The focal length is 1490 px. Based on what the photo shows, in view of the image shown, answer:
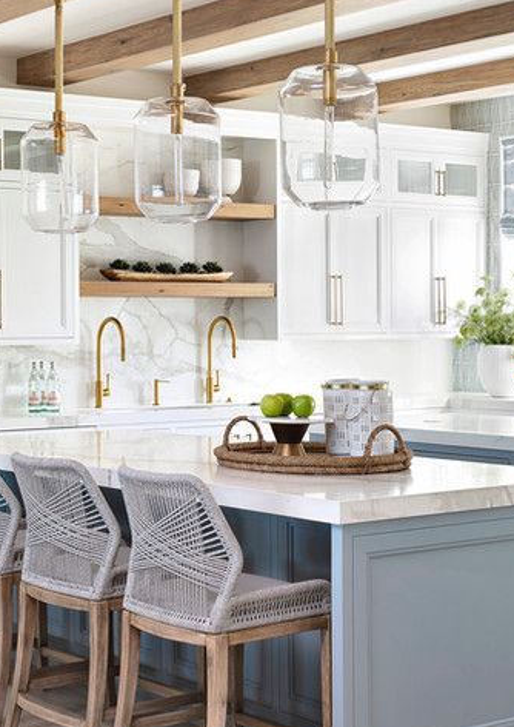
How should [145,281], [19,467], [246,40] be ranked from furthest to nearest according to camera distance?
[145,281] > [246,40] > [19,467]

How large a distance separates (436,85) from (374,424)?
3.72 metres

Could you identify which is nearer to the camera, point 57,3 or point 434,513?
point 434,513

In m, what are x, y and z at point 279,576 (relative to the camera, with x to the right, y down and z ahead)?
(0.07, 0.68, 4.79)

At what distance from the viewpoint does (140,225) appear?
26.5 ft

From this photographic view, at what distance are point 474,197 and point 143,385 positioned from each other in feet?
7.82

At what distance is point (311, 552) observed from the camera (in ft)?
15.4

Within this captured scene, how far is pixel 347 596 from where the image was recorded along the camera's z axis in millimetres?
3948

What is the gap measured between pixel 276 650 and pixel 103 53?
325cm

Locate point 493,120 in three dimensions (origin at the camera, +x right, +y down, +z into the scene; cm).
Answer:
(142, -146, 892)

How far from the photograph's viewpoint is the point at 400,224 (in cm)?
858

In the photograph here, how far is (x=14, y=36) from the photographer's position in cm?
707

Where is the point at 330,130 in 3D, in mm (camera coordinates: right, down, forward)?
(205, -655, 4165)

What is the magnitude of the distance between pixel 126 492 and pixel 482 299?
5.03 m

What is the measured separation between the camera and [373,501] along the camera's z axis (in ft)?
13.0

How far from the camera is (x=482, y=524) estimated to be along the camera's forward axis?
424cm

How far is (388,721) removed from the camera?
404cm

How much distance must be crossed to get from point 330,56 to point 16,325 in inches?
135

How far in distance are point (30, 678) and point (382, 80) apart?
14.1ft

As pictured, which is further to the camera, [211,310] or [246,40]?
[211,310]

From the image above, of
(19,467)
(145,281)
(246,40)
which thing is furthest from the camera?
(145,281)

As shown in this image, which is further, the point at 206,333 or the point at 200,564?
the point at 206,333

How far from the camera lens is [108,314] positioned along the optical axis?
7.96m
